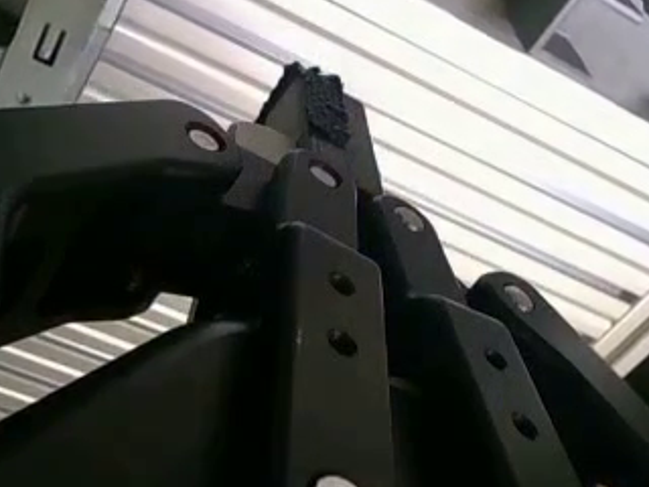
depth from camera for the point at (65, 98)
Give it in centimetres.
Approximately 20.8 cm.
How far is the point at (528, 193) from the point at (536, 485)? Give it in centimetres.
Approximately 37.4 cm.
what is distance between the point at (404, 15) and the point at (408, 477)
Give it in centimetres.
Approximately 31.6 cm.
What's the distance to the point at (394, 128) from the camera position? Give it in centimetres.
Approximately 40.8 cm.
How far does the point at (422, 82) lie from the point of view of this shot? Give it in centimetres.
Approximately 39.1 cm.
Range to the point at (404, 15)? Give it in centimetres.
Approximately 36.9 cm.
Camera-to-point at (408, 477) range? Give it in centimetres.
Approximately 8.3 cm.
